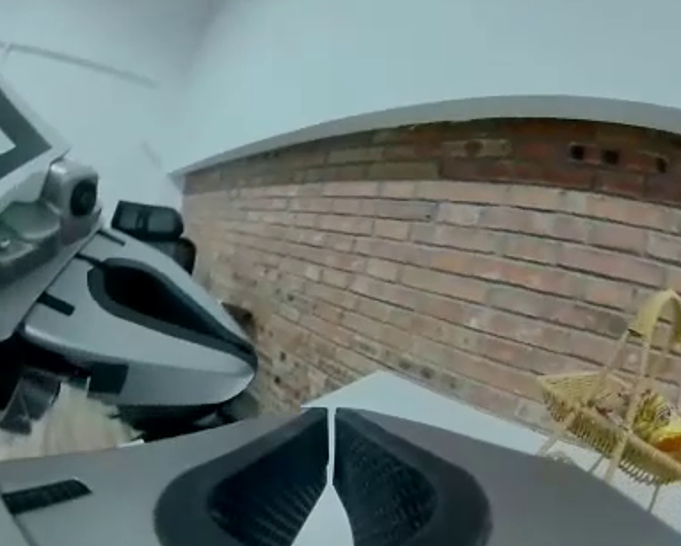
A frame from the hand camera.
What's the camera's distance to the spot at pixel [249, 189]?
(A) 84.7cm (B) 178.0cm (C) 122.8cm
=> (C)
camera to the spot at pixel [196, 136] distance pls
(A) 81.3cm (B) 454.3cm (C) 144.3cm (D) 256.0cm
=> (C)
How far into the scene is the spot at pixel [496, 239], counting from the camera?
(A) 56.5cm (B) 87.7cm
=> (A)
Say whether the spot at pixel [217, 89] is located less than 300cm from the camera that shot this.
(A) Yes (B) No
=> (A)
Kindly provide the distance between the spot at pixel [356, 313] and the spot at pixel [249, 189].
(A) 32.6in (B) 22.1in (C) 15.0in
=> (A)
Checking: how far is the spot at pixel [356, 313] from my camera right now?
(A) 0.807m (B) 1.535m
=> (A)
